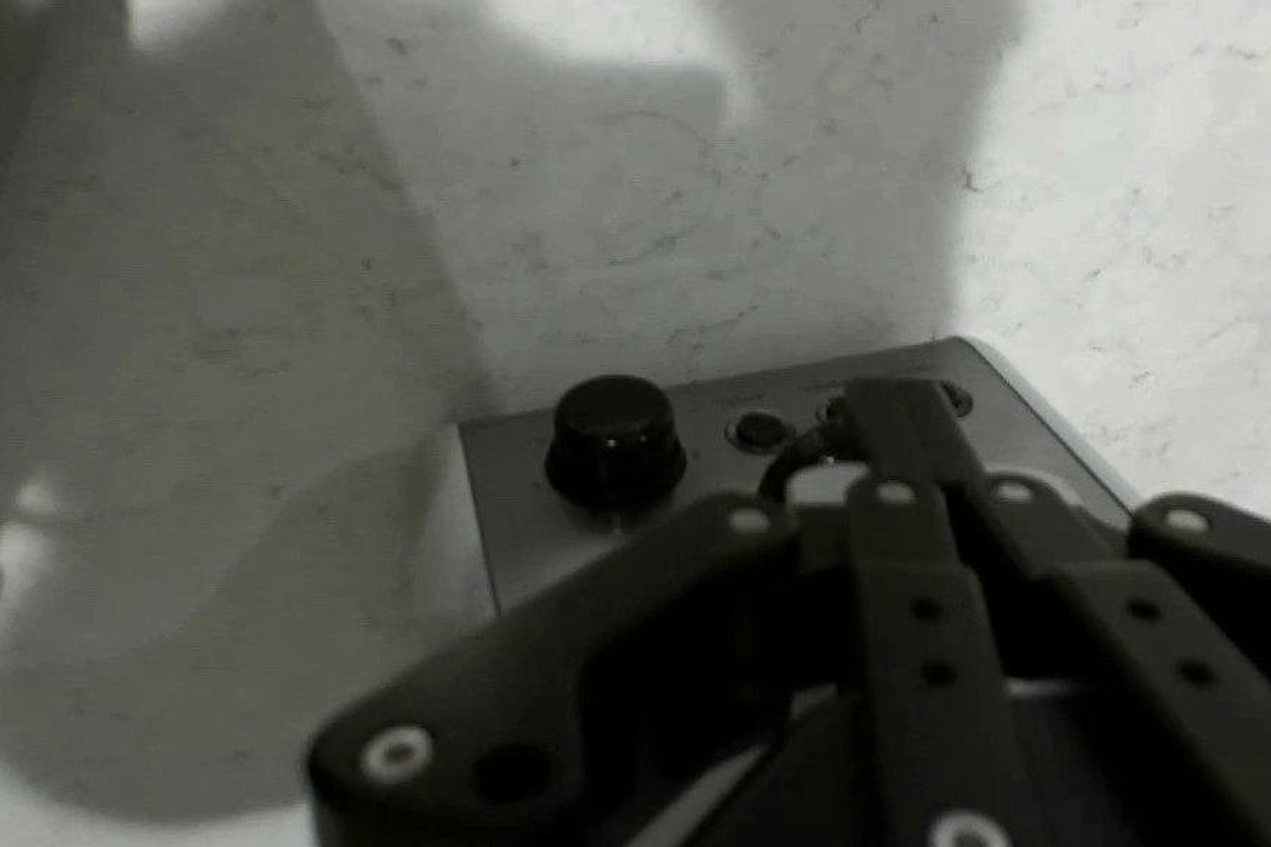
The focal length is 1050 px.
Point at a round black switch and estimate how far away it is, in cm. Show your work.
Pixel: (617, 456)
Edges: (615, 376), (615, 513)
Size in pixels = 513 − 376 = 137 px
Physical size ≈ 2.9 cm
Depth = focal length × physical size ÷ size in pixels = 1050 × 2.9 ÷ 137 = 22.2 cm
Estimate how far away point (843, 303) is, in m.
0.285
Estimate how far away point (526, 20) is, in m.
0.218
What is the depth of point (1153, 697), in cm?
8.6
